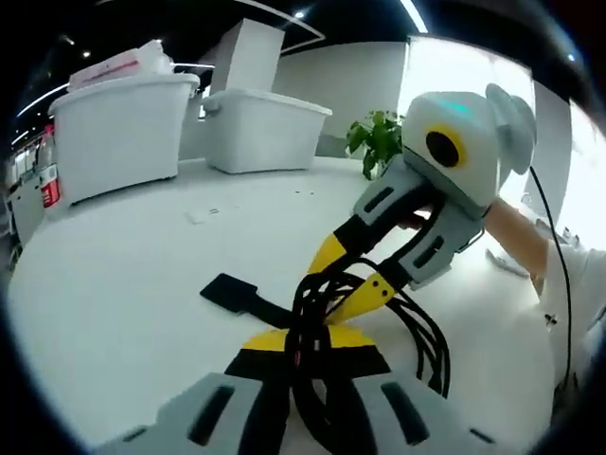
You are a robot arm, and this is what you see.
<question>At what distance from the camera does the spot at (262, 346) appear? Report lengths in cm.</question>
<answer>Roughly 8 centimetres.</answer>
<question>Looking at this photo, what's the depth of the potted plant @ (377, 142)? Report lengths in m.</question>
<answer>I'd estimate 0.69 metres.</answer>
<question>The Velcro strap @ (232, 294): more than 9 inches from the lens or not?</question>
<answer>Nope</answer>
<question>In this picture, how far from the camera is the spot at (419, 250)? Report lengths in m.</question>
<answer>The camera is 0.11 metres from the spot at (419, 250).</answer>
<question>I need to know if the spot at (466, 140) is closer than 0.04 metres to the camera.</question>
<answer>Nope</answer>
